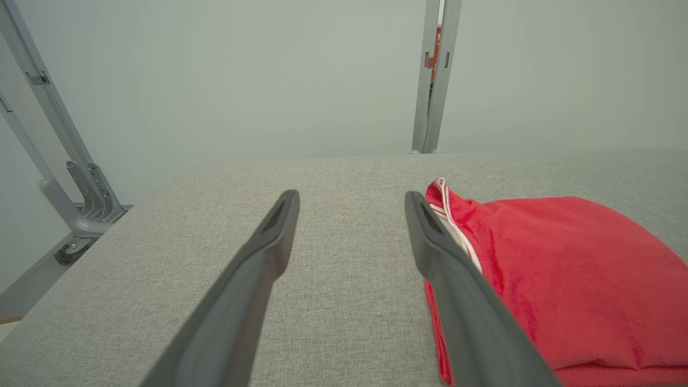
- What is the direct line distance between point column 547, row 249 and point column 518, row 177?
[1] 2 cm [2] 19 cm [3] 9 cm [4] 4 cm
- [2]
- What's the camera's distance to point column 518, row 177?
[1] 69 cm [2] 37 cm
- [2]
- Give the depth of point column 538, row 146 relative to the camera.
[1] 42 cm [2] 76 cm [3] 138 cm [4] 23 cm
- [2]
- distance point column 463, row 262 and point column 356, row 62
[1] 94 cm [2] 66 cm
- [2]
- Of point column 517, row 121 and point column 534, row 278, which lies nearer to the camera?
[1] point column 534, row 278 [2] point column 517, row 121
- [1]
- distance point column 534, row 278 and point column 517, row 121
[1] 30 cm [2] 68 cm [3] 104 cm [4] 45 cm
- [2]
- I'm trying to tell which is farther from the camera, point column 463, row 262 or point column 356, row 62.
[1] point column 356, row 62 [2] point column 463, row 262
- [1]
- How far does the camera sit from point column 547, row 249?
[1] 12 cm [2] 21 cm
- [2]
